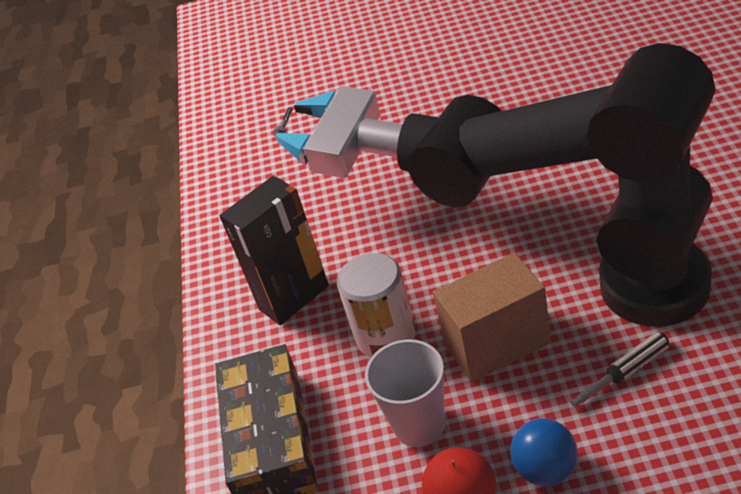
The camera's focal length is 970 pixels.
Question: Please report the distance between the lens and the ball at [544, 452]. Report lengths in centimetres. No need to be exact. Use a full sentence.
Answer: The depth at the ball at [544, 452] is 94 centimeters.

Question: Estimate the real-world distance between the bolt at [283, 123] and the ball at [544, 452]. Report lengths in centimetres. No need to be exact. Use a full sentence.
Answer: The distance of the bolt at [283, 123] from the ball at [544, 452] is about 56 centimeters.

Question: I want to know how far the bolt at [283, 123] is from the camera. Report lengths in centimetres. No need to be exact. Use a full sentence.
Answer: Measured from the camera, the bolt at [283, 123] is 127 centimeters away.

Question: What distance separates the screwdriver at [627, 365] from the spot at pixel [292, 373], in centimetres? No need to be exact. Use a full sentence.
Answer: Taking depth into account, the screwdriver at [627, 365] and the spot at pixel [292, 373] are 37 centimeters apart.

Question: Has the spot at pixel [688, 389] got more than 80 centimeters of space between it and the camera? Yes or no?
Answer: Yes.

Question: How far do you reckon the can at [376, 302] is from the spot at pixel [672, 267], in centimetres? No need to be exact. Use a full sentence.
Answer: In the real scene, the can at [376, 302] and the spot at pixel [672, 267] are separated by 32 centimeters, point to point.

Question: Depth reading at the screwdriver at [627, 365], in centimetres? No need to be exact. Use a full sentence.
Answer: The screwdriver at [627, 365] lies at roughly 104 centimeters from the camera.

